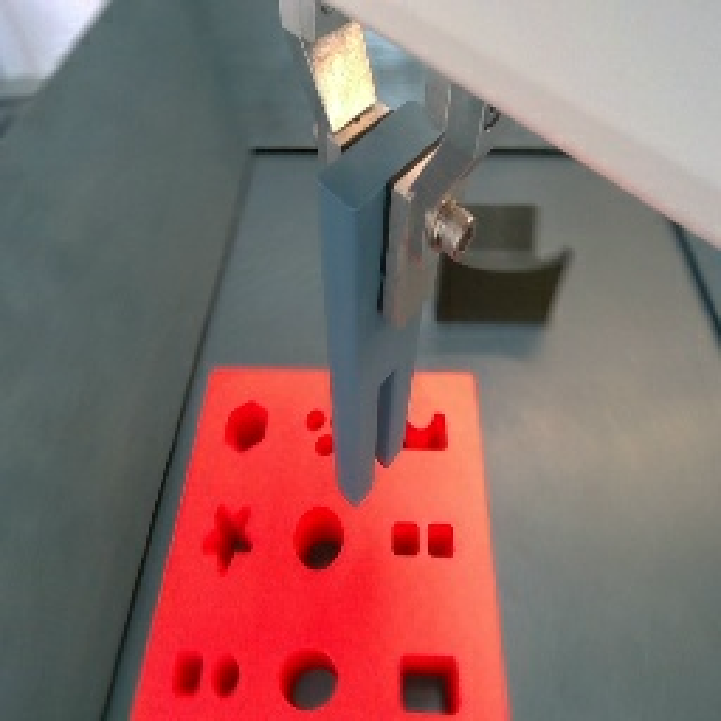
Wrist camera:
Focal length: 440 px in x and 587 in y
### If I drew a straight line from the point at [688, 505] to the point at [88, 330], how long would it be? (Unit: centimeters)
51.9 cm

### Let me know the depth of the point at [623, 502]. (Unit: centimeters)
36.9 cm

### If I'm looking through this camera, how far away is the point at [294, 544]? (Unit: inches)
12.5 in

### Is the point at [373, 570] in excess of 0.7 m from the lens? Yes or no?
no

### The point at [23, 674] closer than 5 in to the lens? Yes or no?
no

